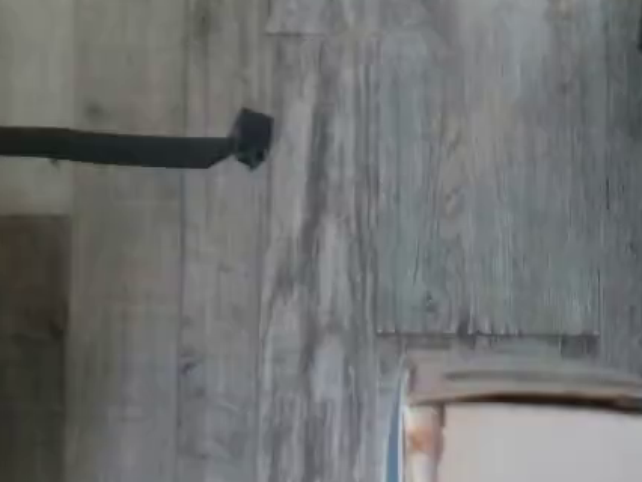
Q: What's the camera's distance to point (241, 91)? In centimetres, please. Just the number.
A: 55.7
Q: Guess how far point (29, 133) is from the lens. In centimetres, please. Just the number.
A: 57.0
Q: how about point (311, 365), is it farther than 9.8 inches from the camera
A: yep
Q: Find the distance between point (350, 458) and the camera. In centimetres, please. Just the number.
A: 52.7
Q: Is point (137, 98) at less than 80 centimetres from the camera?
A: yep
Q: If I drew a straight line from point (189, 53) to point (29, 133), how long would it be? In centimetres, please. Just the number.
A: 10.7
